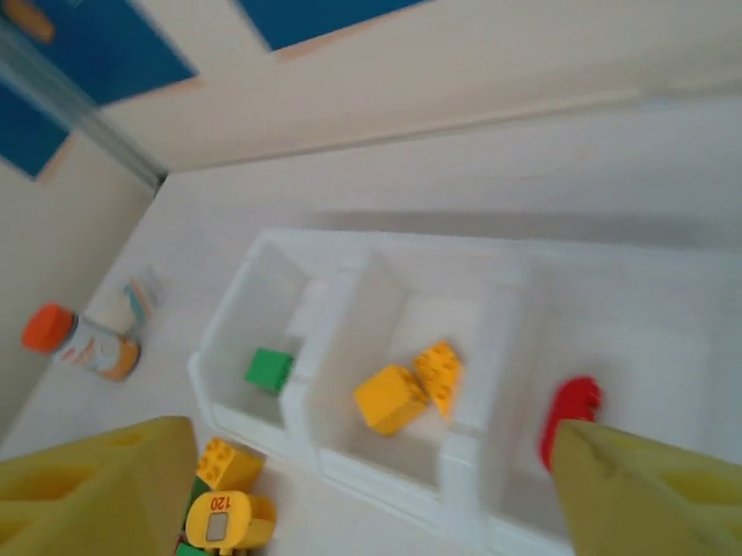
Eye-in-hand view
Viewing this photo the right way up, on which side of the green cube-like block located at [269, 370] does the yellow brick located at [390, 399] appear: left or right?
Right.

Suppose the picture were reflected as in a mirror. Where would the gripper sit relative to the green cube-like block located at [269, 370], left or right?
Left.

